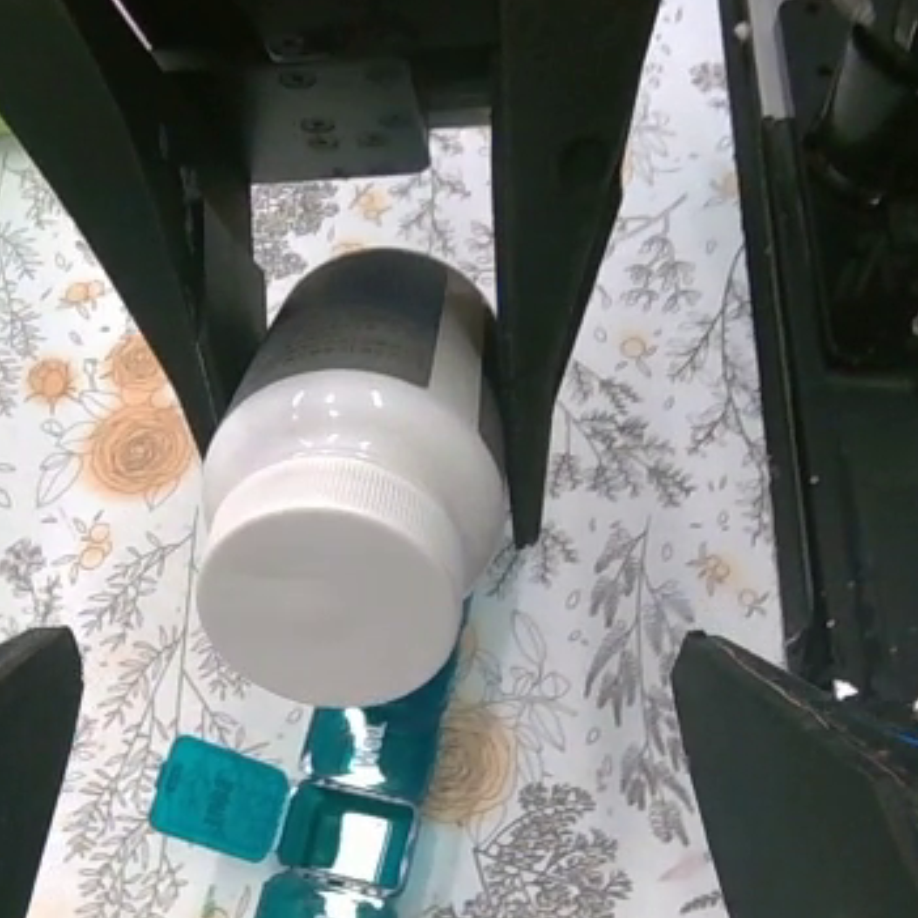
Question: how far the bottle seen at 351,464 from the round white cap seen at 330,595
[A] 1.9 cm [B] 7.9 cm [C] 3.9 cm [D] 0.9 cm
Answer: [A]

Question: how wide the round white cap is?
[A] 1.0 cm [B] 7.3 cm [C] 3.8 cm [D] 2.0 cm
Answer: [C]

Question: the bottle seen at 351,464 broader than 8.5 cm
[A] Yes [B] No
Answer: [B]

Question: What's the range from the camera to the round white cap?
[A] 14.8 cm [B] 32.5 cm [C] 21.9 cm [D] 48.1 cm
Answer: [A]

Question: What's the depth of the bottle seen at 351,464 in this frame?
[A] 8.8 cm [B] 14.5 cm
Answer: [B]

